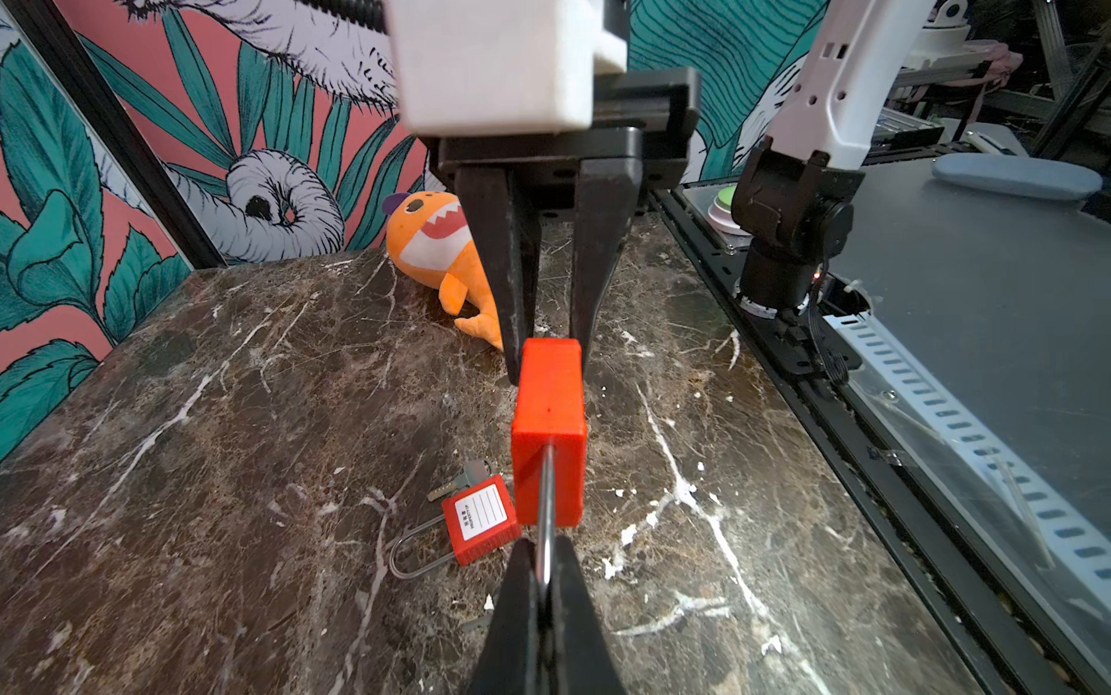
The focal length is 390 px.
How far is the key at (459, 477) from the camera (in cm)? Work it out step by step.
Real size ≈ 4.7 cm
Opposite edges: (429, 492), (486, 465)
Apparent size = √((486 - 429)² + (492 - 465)²) = 63 px
Depth = focal length · real size / apparent size = 390 · 4.7 / 63 = 29.1 cm
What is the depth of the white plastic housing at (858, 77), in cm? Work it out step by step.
Real size ≈ 6.1 cm
Opposite edges: (808, 55), (889, 91)
Apparent size = √((889 - 808)² + (91 - 55)²) = 89 px
Depth = focal length · real size / apparent size = 390 · 6.1 / 89 = 26.7 cm
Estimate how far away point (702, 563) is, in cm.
25.1
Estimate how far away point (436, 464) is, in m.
0.319
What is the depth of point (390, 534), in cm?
28.1
